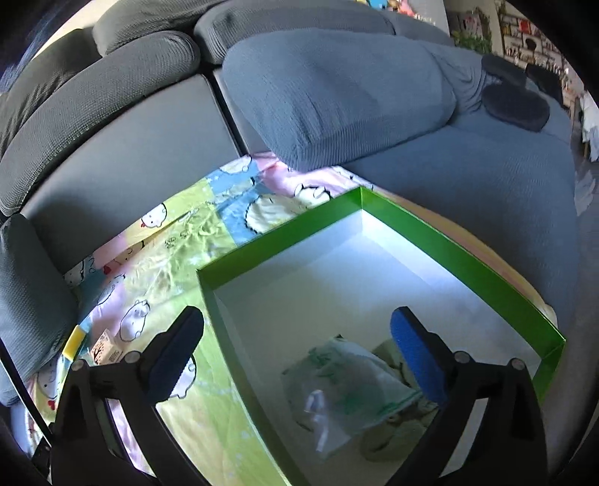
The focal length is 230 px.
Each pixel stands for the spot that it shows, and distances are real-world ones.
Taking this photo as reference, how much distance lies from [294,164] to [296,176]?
0.130ft

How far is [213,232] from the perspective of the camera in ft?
1.230

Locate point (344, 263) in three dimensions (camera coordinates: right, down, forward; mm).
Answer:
(49, 22, 252)

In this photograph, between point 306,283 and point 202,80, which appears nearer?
point 306,283

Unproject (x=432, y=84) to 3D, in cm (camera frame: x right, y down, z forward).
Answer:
(37.6, -45.4, 45.6)

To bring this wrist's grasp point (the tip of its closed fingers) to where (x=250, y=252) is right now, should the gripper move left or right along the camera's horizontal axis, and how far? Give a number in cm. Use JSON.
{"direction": "left", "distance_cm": 4.9}

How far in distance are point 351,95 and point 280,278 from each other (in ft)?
1.234

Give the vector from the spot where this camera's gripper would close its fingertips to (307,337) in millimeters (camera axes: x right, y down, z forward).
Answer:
(5, 48, 67)

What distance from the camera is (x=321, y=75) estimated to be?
348 millimetres

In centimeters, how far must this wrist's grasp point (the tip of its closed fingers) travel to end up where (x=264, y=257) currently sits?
10.6

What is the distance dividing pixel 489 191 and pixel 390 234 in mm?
265

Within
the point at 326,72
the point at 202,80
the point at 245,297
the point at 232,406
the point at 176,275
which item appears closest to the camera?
the point at 232,406

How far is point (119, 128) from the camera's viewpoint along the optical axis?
0.357 m

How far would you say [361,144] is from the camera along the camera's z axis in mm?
425

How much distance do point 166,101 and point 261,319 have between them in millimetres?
523

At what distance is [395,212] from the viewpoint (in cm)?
21.3

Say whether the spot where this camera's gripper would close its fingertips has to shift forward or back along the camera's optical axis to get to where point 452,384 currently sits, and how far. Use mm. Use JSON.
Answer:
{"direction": "back", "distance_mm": 76}

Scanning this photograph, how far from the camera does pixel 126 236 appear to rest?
0.423 m

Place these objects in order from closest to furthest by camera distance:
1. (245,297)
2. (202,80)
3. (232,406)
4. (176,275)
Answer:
(232,406), (245,297), (176,275), (202,80)

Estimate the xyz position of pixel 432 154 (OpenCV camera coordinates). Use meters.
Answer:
(0.294, -0.198, 0.423)

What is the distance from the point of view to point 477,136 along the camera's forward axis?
485 millimetres

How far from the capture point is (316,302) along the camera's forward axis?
0.223 meters

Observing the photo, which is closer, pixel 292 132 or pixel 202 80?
pixel 292 132

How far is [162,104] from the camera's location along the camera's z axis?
391 mm

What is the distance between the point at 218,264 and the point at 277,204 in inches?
8.15

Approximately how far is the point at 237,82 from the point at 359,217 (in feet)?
1.201
